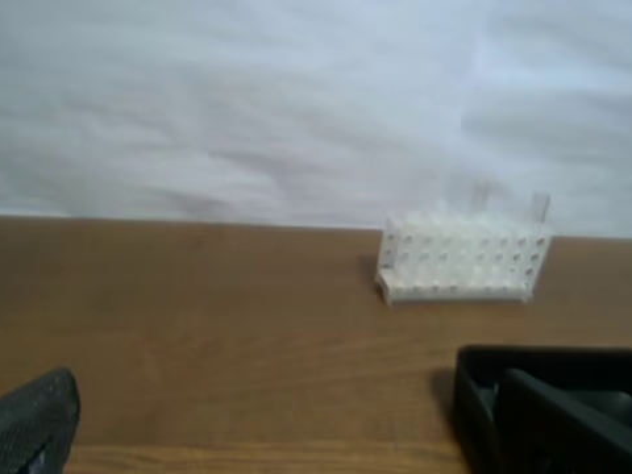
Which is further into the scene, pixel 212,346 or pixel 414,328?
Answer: Pixel 414,328 sits farther back.
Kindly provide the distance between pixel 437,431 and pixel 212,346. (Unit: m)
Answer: I'd say 0.204 m.
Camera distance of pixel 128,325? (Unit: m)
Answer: That's 0.404 m.
